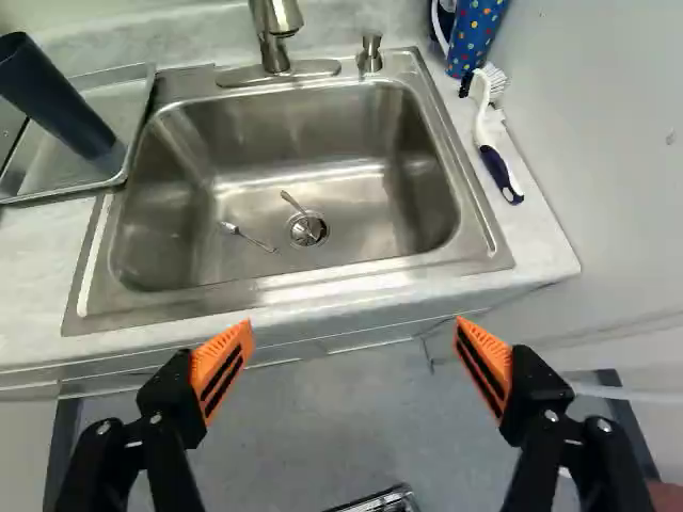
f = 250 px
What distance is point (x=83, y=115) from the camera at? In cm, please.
39.1 cm
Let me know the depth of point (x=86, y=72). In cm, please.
51.4 cm
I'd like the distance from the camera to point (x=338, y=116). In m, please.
0.569 m
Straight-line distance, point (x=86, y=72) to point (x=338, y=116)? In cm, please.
53.6 cm
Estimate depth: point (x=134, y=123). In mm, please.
470 mm
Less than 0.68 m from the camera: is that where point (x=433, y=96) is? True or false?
True
